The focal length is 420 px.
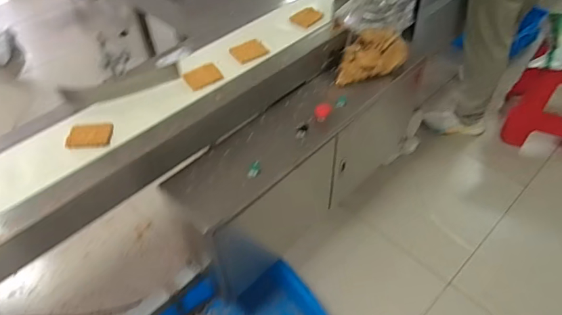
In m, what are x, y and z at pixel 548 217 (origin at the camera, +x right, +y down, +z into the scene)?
(1.190, 0.270, 1.881)

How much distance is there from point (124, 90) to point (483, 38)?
138.8 centimetres

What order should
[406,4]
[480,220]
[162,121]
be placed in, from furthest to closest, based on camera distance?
1. [480,220]
2. [406,4]
3. [162,121]

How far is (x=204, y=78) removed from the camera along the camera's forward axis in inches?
43.22

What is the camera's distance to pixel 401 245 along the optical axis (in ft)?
5.410

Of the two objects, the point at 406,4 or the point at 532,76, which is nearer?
the point at 406,4

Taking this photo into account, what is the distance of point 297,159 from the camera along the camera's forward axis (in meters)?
1.090

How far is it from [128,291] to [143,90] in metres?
0.868

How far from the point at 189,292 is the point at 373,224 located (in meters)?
0.760

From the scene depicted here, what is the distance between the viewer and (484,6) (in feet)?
5.281

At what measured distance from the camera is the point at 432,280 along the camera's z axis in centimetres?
159.6

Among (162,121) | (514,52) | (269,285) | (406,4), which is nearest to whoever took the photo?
(162,121)

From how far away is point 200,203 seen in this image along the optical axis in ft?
3.404

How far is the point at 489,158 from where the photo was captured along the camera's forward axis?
1988mm

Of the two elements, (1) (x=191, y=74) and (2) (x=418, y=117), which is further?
(2) (x=418, y=117)

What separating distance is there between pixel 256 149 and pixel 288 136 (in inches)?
3.65

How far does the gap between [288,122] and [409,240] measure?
0.800 metres

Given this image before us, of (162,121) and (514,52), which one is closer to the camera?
(162,121)

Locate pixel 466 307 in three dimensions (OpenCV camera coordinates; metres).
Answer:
(0.646, 0.523, 1.474)

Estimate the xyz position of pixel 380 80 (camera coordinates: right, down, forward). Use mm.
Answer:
(311, -242, 1316)

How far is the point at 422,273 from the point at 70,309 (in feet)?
4.299

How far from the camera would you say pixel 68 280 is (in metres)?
1.614

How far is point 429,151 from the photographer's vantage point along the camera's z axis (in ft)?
6.441
